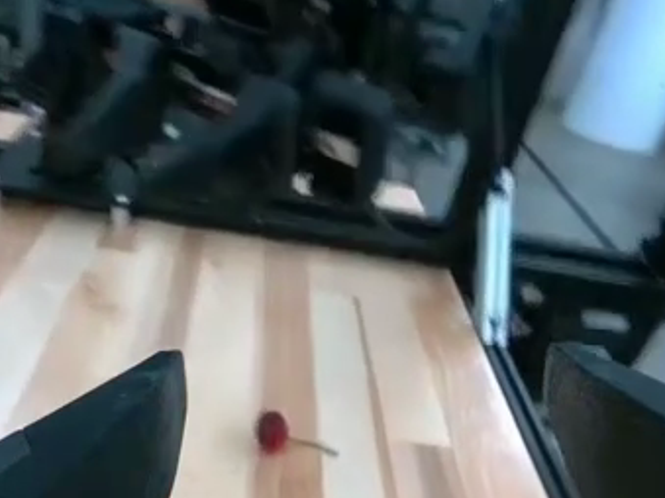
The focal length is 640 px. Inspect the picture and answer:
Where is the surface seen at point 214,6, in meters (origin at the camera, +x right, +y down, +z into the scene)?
(-0.060, -0.123, 0.323)

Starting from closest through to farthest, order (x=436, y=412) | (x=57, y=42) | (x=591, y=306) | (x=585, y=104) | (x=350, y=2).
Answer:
1. (x=350, y=2)
2. (x=436, y=412)
3. (x=57, y=42)
4. (x=591, y=306)
5. (x=585, y=104)

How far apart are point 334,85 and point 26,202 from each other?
367 millimetres

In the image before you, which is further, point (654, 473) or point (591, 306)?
point (591, 306)

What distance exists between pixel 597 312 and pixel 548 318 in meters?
0.05

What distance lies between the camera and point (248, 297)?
500 mm

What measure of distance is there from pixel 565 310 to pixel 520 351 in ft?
0.22

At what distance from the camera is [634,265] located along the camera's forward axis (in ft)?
2.24

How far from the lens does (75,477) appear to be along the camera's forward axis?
65 mm

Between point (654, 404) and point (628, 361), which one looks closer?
point (654, 404)

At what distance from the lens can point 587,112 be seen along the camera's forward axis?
475.7 cm

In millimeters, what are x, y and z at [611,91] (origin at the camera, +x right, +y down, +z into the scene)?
(1976, -1122, 4617)

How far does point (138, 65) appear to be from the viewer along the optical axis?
1.038 ft

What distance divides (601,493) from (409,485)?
11.82 inches

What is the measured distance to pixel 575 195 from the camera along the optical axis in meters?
3.58

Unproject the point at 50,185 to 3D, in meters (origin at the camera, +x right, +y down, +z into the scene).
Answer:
(-0.245, -0.055, 0.539)

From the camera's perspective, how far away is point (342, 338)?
48.2 cm

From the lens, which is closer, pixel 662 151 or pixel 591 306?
pixel 591 306

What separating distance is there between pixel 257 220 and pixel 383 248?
0.12 m

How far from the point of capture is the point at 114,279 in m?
0.48

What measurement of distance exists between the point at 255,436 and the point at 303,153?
0.17 metres

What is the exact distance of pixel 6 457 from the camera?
0.07 metres

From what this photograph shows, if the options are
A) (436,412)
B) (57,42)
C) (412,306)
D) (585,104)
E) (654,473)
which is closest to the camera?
(654,473)
